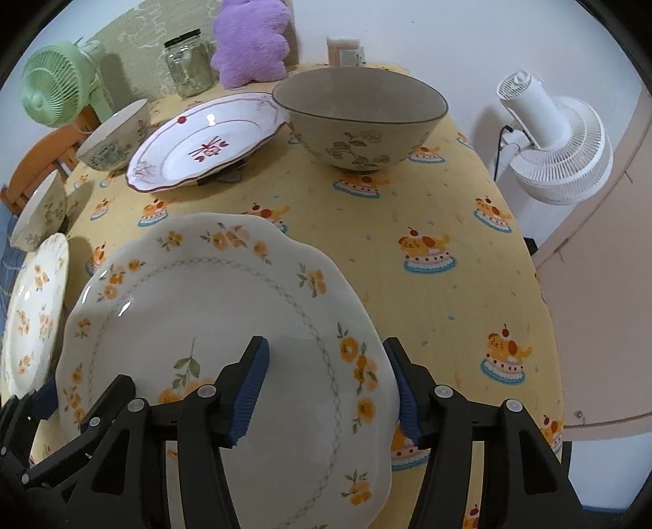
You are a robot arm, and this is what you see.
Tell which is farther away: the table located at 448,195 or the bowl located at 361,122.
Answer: The table.
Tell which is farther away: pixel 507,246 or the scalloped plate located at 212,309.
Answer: Pixel 507,246.
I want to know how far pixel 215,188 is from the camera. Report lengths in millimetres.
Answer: 194 mm.
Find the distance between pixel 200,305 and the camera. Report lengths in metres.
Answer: 0.133 m.
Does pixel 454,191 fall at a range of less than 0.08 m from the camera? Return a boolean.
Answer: False
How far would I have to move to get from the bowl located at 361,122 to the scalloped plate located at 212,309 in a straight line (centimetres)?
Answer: 13.1 cm.
